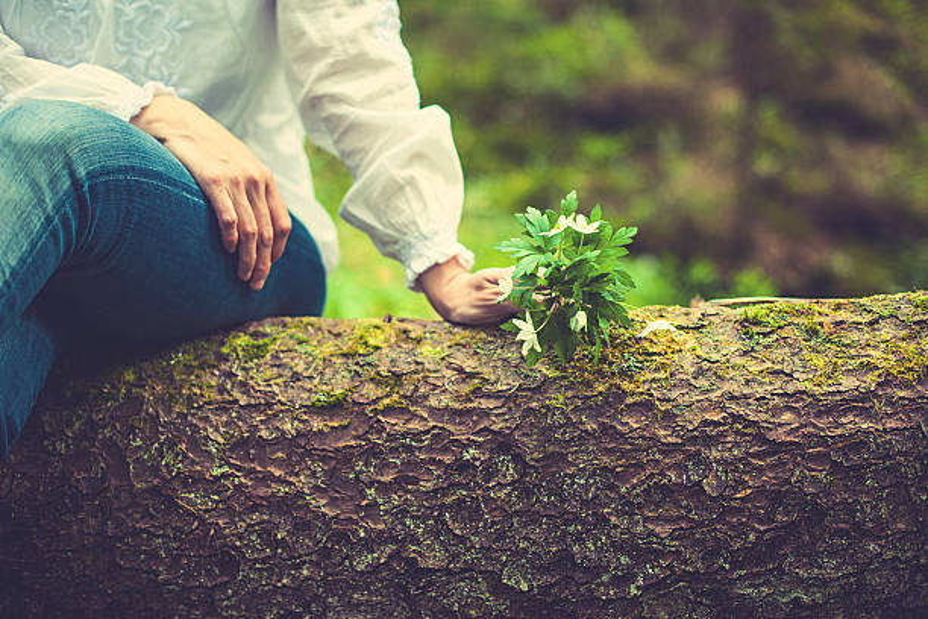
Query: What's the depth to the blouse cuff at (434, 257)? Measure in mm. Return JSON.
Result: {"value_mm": 972}
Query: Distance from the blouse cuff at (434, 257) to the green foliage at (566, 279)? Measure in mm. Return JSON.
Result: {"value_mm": 149}
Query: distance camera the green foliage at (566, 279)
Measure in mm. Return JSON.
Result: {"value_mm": 890}
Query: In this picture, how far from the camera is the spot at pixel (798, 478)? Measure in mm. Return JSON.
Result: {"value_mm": 883}
